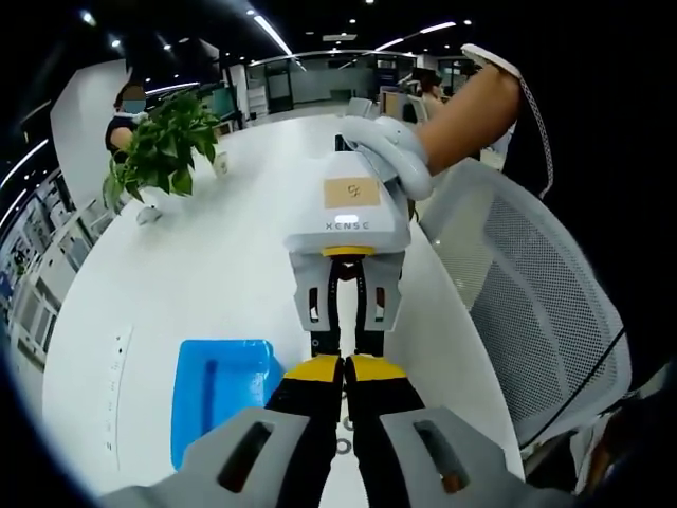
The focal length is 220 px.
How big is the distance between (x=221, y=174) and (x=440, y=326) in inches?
30.37

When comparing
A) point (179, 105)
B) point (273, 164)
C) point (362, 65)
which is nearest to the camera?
point (179, 105)

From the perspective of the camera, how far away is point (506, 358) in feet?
0.784

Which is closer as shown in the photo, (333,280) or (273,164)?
(333,280)

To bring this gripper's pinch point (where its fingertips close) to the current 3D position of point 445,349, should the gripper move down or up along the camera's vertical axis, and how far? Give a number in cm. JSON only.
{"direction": "down", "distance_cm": 5.9}

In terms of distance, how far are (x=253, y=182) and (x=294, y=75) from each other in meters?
6.598

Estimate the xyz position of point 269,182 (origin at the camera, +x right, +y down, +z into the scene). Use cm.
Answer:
(-21.3, -20.8, 59.6)

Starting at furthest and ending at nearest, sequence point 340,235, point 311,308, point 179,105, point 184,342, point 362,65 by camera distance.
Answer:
point 362,65, point 179,105, point 184,342, point 311,308, point 340,235

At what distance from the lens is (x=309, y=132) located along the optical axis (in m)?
1.022

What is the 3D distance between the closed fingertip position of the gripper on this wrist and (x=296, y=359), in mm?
157

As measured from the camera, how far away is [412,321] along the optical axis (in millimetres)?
273

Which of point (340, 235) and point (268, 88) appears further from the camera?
point (268, 88)

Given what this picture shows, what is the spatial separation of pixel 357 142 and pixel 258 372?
0.259m

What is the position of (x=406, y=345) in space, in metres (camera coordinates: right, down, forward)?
(0.078, 0.111, 0.249)

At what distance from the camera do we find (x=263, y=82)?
480.8 centimetres

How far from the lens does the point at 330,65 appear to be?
4.637 m

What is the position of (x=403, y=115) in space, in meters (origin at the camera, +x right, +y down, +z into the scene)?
(1.347, -3.094, 4.155)

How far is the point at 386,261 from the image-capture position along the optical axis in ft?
0.525

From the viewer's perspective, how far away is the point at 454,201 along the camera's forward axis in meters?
0.354

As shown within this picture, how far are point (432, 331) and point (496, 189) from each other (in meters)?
0.238

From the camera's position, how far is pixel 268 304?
0.304m

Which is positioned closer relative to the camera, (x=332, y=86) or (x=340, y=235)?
(x=340, y=235)

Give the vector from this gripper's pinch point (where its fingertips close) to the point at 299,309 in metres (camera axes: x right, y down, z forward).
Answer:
(-0.037, -0.016, 0.050)

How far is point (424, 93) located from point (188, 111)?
6.152 feet

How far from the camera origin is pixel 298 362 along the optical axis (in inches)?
9.47

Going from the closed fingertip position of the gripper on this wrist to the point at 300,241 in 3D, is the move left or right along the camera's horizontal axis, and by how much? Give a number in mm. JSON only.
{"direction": "left", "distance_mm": 23}

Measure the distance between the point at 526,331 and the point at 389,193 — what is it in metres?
0.290
